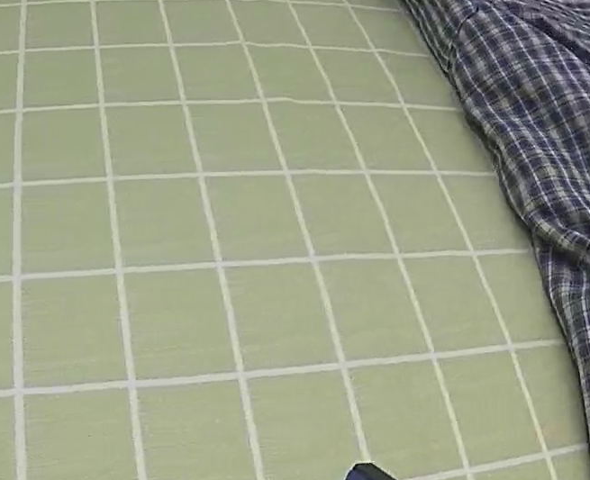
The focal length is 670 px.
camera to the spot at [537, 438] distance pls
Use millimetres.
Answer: Close to 242 mm.
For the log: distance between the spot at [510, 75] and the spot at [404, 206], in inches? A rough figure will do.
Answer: I'd say 4 in.
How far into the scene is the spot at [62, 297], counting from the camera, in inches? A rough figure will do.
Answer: 9 in from the camera.
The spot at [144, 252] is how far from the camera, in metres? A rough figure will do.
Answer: Approximately 0.25 m.
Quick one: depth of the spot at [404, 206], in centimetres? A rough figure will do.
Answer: About 30 cm.
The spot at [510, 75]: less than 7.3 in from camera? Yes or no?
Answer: No
